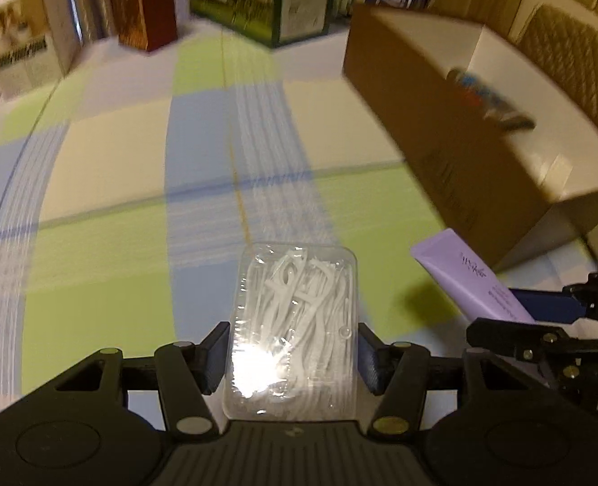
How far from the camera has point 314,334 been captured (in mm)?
144

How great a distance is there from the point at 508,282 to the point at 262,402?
0.855ft

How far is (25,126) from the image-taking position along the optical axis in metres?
0.35

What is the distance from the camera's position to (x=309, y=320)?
5.79 inches

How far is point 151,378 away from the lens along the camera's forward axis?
0.293ft

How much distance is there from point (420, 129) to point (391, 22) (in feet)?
0.65

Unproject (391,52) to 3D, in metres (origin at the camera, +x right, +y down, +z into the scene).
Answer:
(0.098, -0.201, 0.304)

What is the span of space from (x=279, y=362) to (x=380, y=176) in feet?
0.81

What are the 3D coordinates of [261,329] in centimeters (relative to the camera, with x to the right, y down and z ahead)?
(-1.6, 3.8, 14.5)

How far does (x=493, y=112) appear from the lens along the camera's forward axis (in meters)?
0.35

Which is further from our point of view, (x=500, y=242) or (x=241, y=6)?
(x=241, y=6)

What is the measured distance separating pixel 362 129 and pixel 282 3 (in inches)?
9.32

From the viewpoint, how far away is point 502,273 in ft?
0.91

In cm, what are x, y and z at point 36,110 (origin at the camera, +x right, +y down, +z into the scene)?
(-39.7, -20.4, 36.5)

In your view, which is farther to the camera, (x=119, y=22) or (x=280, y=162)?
(x=119, y=22)

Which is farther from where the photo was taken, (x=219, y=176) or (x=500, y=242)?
(x=219, y=176)

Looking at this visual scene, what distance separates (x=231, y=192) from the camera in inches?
12.07

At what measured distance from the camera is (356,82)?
39.9 centimetres

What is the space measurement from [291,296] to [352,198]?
182mm

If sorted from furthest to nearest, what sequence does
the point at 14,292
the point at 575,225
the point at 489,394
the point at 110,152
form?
1. the point at 110,152
2. the point at 575,225
3. the point at 14,292
4. the point at 489,394

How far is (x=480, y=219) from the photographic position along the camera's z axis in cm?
24.9

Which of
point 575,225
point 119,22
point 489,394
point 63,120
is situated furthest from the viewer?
point 119,22

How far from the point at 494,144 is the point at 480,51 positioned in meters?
0.35
